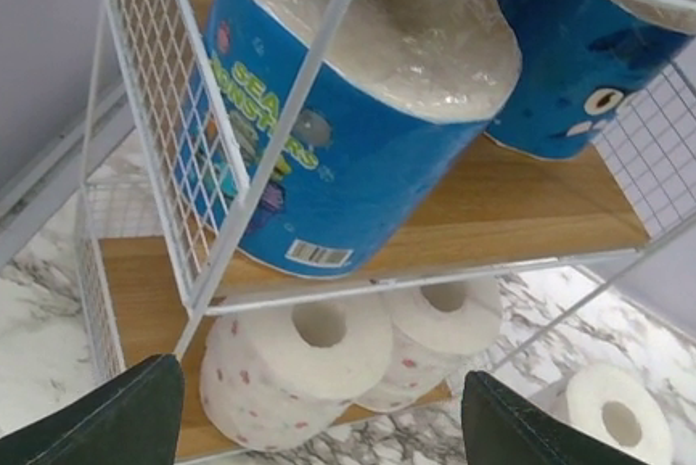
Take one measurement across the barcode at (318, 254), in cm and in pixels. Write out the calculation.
True size: about 2.4 cm
Endpoints: (289, 249), (346, 260)
Apparent size = sqrt((346 - 289)^2 + (260 - 249)^2) = 58 px
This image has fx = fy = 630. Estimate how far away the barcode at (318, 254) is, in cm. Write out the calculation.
Depth = focal length * true size / apparent size = 630 * 2.4 / 58 = 26.1 cm
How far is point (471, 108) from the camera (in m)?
0.203
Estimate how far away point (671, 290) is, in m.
0.768
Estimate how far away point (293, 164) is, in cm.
21.6
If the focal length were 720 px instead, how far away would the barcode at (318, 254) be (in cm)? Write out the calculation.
Depth = focal length * true size / apparent size = 720 * 2.4 / 58 = 29.8 cm
